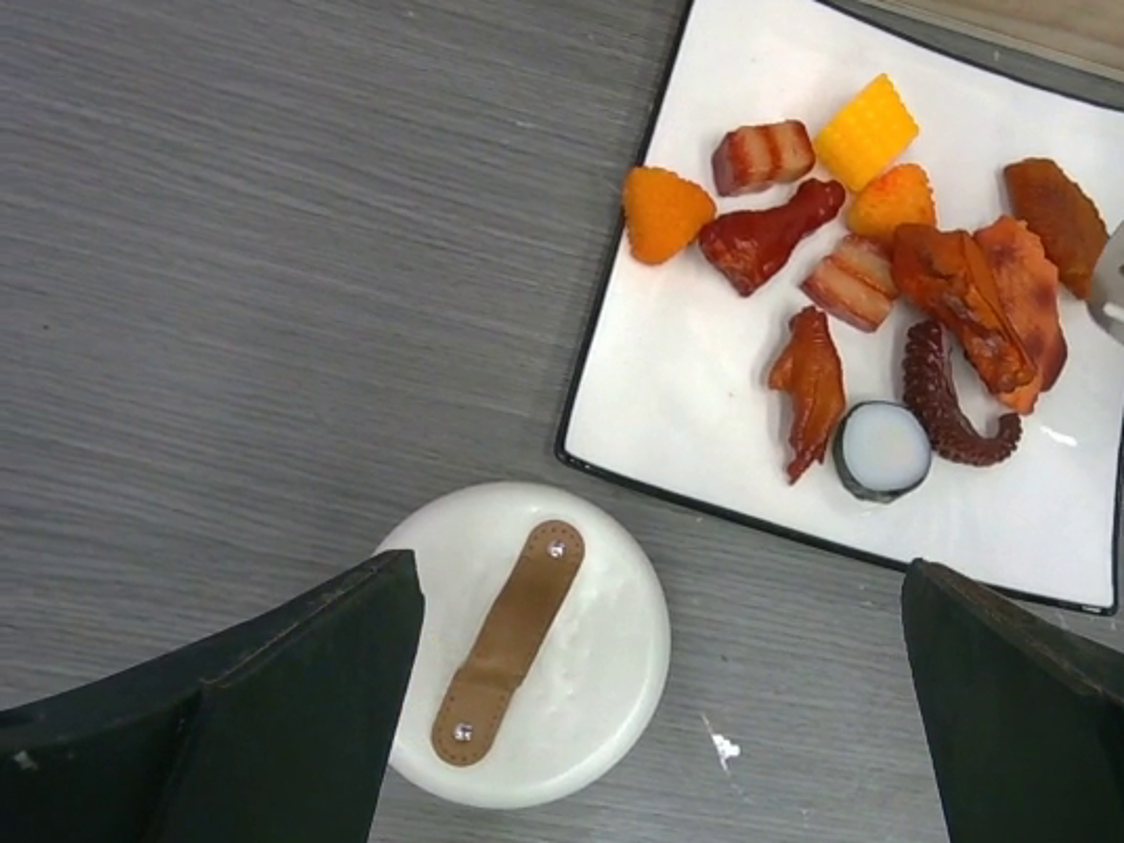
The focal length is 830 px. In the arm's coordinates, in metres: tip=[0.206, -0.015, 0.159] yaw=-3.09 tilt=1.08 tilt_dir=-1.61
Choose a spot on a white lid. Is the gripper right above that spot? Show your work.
White lid: pixel (609, 665)
Going straight down, the gripper lands at: (595, 601)
Offset right in the image ≈ 0.005 m
Offset up in the image ≈ -0.021 m
Image right, in the arm's axes = (cos(yaw), sin(yaw)) = (cos(-3.09), sin(-3.09)) = (-0.999, -0.052)
Image up, in the arm's axes = (-sin(yaw), cos(yaw)) = (0.052, -0.999)
Move = offset right × image right + offset up × image up = 0.005 × (-0.999, -0.052) + (-0.021) × (0.052, -0.999) = (-0.006, 0.021) m
Goal = tip + move = (0.206, -0.015) + (-0.006, 0.021) = (0.200, 0.006) m
Distance to move = √((-0.006)² + 0.021²) = 0.022 m
Lined up (within 0.02 m)? 0.022 ≥ 0.02, so no
